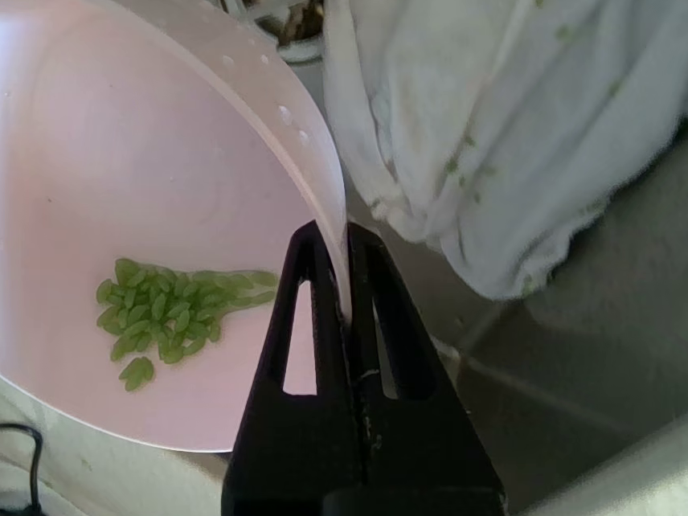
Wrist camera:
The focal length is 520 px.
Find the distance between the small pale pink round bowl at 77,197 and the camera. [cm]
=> 18.4 cm
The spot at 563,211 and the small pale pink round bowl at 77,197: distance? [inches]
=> 12.0 in
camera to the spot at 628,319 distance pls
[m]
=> 0.280 m
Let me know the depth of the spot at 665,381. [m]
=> 0.234 m
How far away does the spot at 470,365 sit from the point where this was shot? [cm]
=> 47.5 cm
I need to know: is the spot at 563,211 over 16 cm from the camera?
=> Yes
